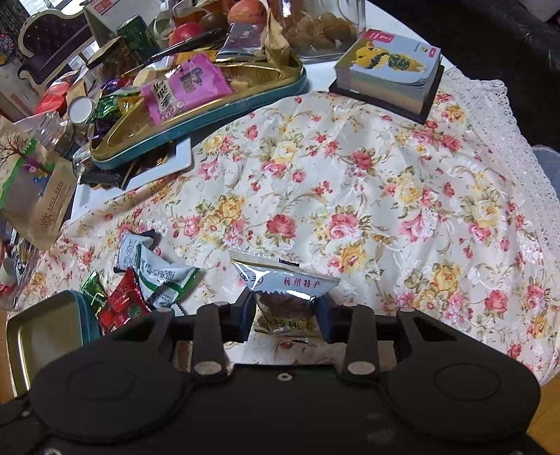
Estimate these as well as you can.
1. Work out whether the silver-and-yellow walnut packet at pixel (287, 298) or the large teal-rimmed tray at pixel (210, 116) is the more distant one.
large teal-rimmed tray
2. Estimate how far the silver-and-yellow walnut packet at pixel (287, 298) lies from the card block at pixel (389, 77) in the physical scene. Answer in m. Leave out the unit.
0.258
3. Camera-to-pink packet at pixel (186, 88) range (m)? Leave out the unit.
0.260
